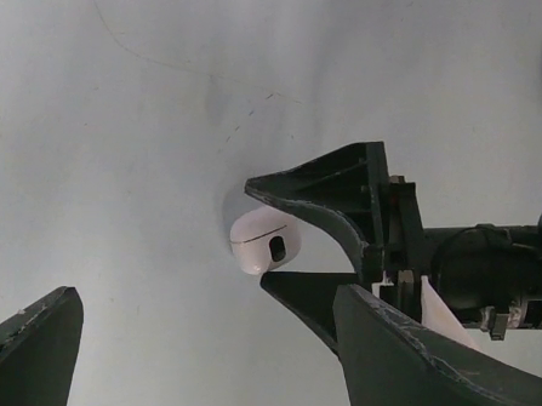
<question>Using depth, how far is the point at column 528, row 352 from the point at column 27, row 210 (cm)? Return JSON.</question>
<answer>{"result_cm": 53.7}</answer>
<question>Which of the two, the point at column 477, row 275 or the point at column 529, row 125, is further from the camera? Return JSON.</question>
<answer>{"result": "point at column 529, row 125"}</answer>
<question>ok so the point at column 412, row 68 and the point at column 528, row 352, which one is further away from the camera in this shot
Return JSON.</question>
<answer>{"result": "point at column 528, row 352"}</answer>
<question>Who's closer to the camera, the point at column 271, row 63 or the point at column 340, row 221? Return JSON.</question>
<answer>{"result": "point at column 340, row 221"}</answer>
